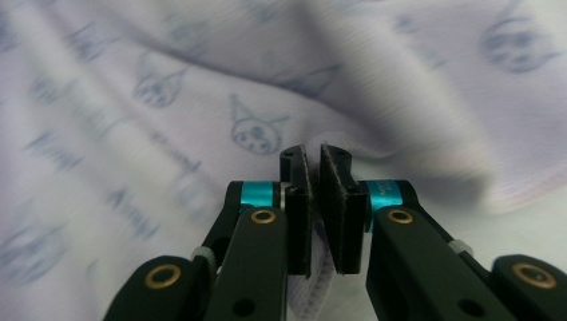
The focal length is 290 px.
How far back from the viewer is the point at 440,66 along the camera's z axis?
143mm

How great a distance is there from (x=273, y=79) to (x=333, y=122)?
0.042 metres

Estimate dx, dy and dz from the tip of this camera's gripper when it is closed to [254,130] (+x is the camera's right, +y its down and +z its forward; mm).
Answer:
(-22, -21, 27)

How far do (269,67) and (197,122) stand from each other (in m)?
0.050

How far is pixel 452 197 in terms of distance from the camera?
12.3 cm

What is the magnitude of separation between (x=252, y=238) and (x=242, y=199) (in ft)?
0.073

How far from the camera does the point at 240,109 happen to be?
0.479 ft

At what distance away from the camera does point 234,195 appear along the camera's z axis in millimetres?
86

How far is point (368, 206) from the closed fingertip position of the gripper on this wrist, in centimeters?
3.5

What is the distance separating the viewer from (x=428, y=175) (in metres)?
0.125

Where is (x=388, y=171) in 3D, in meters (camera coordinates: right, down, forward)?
(0.047, 0.005, 0.131)

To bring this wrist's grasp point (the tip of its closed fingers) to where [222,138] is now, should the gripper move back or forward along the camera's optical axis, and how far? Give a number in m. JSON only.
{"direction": "forward", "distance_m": 0.028}

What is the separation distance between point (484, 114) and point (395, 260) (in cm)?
11.0

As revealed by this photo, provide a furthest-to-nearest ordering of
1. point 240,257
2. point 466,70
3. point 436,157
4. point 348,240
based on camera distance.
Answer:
point 466,70 > point 436,157 > point 348,240 > point 240,257

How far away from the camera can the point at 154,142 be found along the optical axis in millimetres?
144

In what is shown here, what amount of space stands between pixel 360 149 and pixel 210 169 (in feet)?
0.232

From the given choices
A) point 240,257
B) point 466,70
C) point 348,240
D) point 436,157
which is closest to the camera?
point 240,257

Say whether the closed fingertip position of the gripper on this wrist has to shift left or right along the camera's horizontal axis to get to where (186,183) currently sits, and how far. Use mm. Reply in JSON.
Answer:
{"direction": "left", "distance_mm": 55}

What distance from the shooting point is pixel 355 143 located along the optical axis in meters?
0.136

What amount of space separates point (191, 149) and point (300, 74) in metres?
0.069

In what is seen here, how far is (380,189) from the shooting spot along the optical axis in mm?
86

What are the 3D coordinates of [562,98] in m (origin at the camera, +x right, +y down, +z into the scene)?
(0.127, -0.028, 0.131)

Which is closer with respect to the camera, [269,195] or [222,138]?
[269,195]

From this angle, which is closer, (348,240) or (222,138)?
(348,240)

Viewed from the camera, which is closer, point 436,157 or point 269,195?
point 269,195

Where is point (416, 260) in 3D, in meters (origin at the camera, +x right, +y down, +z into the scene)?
(0.028, 0.021, 0.060)

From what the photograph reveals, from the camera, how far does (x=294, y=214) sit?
8.0 centimetres
